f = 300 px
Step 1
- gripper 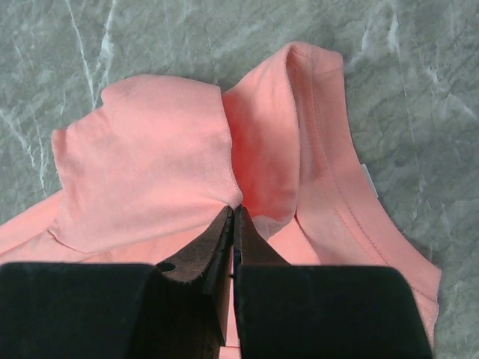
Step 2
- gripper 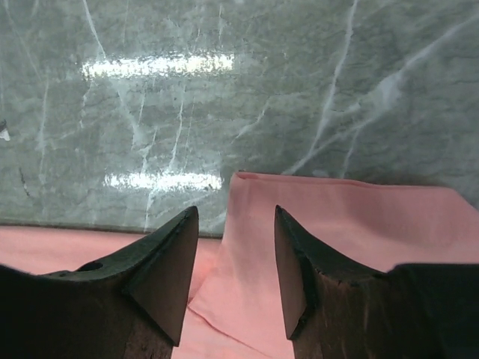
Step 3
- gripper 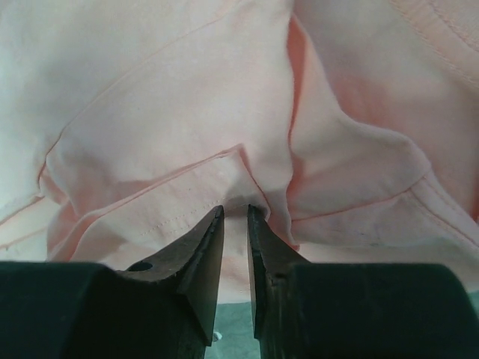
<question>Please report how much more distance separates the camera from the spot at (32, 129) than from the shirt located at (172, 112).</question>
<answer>Estimated 6.4 cm.</answer>
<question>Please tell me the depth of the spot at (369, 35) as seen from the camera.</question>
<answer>It's 10.0 cm away.</answer>
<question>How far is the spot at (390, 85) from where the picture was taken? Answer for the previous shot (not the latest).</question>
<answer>14.8 cm or so.</answer>
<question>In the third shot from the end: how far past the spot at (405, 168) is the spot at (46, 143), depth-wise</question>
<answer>About 9.9 cm further away.</answer>
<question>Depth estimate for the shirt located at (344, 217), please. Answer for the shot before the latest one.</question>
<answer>Roughly 17.5 cm from the viewpoint.</answer>
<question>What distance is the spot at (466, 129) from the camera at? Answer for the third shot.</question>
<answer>Maybe 9.8 cm.</answer>
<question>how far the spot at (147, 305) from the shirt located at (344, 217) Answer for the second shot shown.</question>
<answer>approx 13.0 cm</answer>
